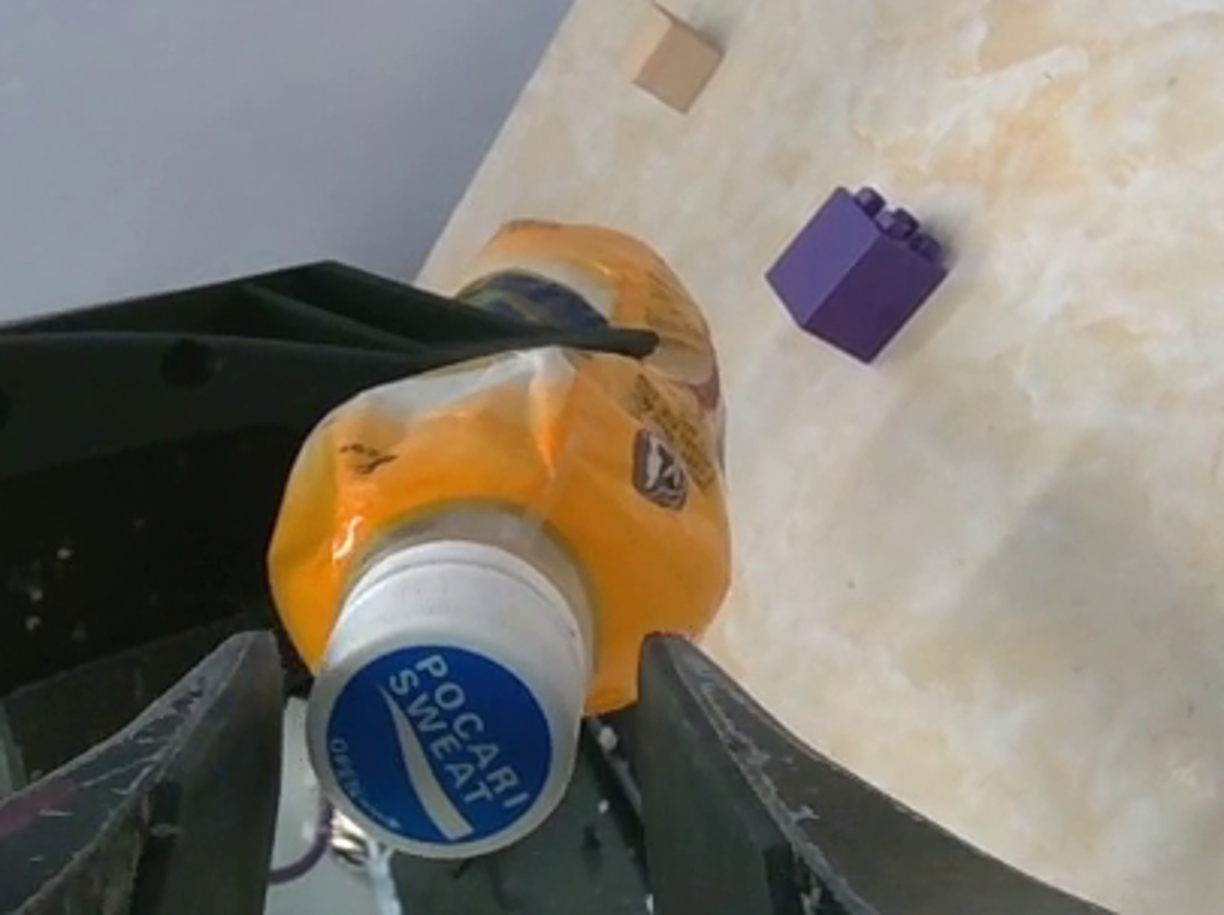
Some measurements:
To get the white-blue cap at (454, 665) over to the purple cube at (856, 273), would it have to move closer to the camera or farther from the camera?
farther
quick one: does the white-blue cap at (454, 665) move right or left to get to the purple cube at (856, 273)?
right
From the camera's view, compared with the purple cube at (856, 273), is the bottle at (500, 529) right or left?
left
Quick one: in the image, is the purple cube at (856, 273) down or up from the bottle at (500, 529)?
up
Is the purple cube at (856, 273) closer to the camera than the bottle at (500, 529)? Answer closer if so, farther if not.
farther
